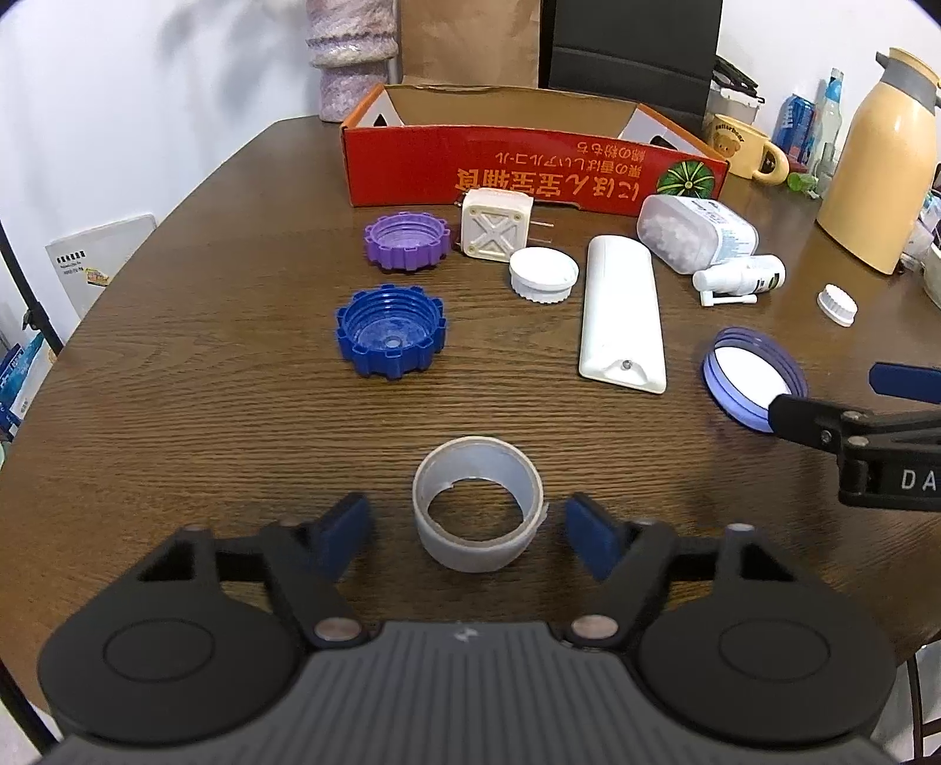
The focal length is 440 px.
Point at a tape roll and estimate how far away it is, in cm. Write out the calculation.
Pixel: (465, 458)
Edge pixels: (462, 438), (496, 569)
Size in pixels = sqrt((496 - 462)^2 + (569 - 438)^2) = 135 px
Actual size ≈ 4.9 cm
Distance = focal length * actual size / size in pixels = 440 * 4.9 / 135 = 16.0 cm
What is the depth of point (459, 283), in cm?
26.4
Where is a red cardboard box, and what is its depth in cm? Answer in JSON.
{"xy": [416, 145], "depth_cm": 29.2}
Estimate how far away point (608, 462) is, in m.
0.183
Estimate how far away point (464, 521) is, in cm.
16.4
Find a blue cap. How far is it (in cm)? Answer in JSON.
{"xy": [743, 410], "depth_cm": 19.4}
